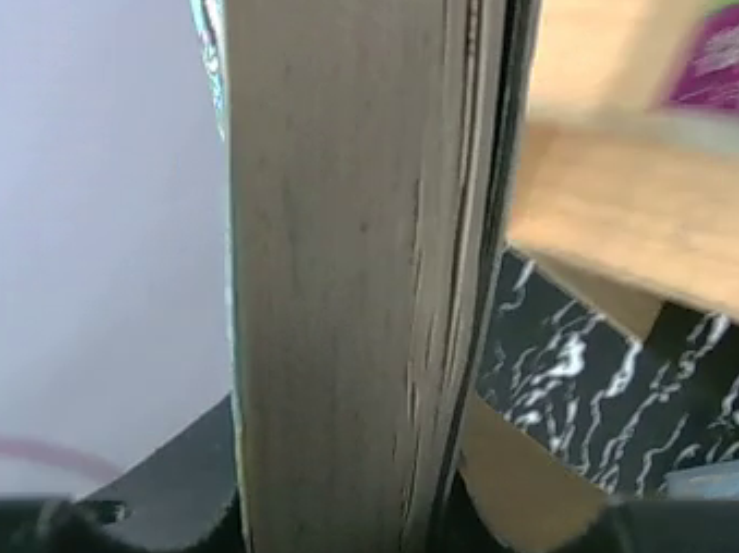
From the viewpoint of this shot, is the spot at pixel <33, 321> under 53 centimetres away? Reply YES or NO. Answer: NO
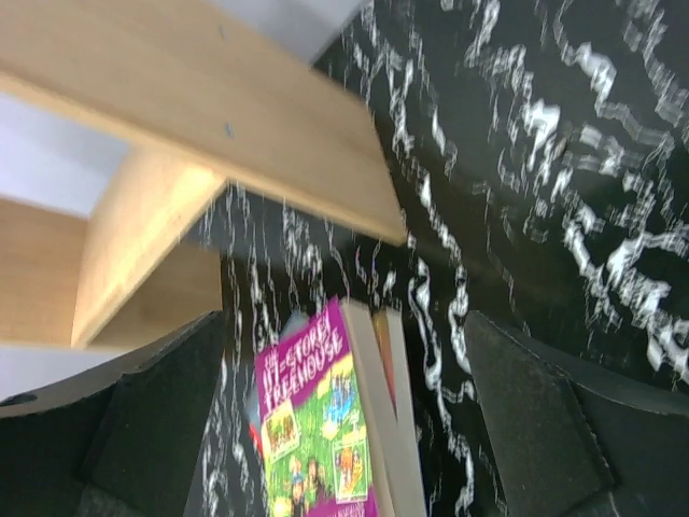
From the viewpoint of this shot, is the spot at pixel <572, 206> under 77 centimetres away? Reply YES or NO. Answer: YES
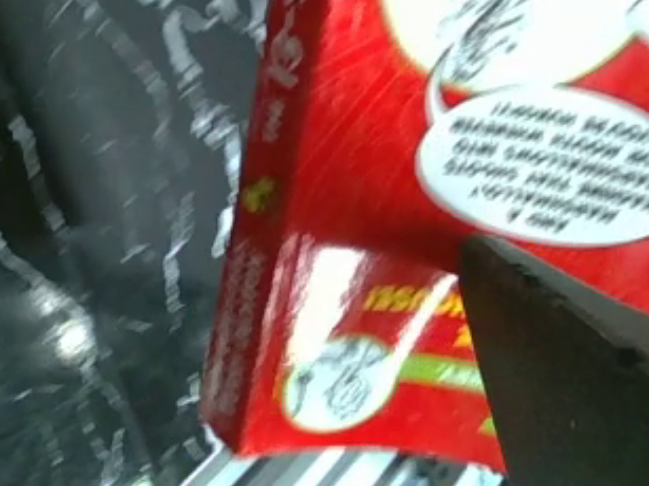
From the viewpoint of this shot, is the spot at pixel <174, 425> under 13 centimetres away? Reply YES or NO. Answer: NO
